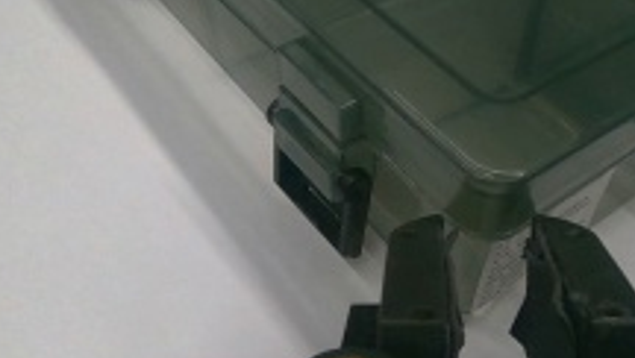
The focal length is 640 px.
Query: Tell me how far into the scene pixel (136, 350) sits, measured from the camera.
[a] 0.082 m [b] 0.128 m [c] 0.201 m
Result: [b] 0.128 m
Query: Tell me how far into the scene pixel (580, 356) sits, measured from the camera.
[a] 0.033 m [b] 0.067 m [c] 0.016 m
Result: [b] 0.067 m
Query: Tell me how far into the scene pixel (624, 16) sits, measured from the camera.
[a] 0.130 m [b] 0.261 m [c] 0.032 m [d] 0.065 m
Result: [a] 0.130 m
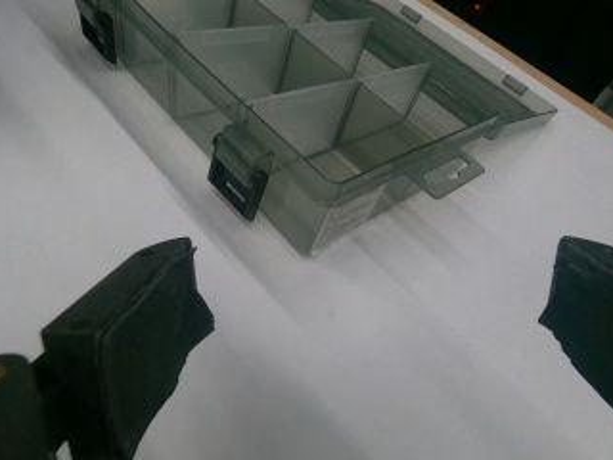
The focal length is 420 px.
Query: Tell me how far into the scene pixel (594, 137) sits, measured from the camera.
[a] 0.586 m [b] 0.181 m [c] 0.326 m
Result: [c] 0.326 m
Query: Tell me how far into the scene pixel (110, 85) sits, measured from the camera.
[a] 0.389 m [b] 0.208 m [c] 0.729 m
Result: [b] 0.208 m
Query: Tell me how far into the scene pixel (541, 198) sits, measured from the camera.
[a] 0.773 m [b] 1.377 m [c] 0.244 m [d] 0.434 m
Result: [c] 0.244 m
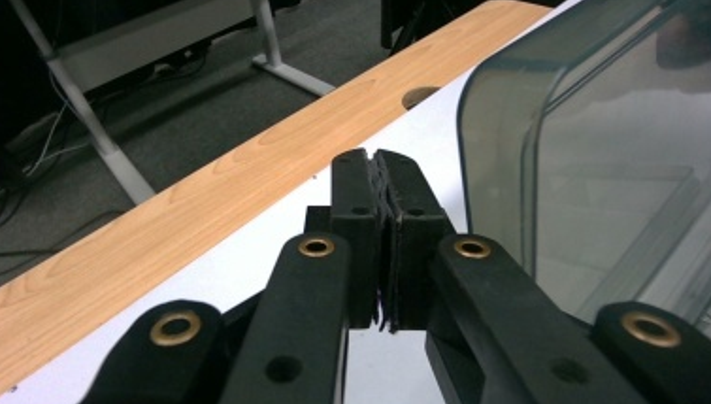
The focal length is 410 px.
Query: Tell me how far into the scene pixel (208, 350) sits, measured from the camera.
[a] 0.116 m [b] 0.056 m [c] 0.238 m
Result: [b] 0.056 m
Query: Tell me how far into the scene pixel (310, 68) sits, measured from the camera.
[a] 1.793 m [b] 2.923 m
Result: [a] 1.793 m
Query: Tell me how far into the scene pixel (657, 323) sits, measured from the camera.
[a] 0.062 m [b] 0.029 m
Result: [a] 0.062 m
